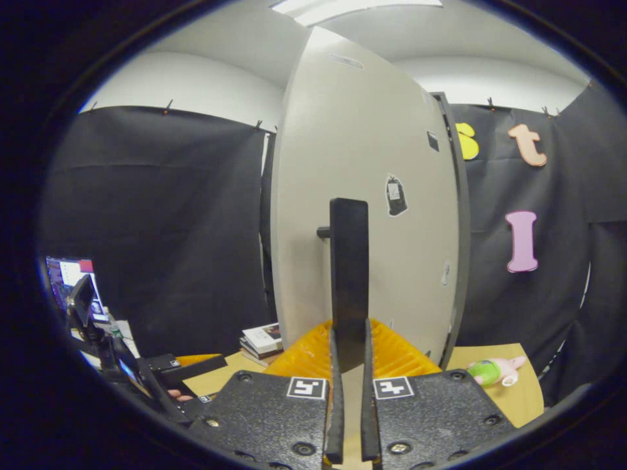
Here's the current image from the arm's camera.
### What is the distance between the camera and the spot at pixel (358, 324)? Tell me briefly.
12.6 centimeters.

### Camera-to-spot at pixel (279, 269) range? Tell me briefly.
13.2 centimeters from the camera.

### Give me the direct distance from the spot at pixel (358, 324) to the spot at pixel (279, 269). Tell me briefly.
Looks like 6.6 centimeters.

### How far is the spot at pixel (479, 337) from me, looking through this camera? Answer in a sentence.
It's 65.1 centimeters away.

### Kindly provide the distance between the spot at pixel (239, 113) and the spot at pixel (479, 337). Tell me briefly.
Straight line: 217.2 centimeters.

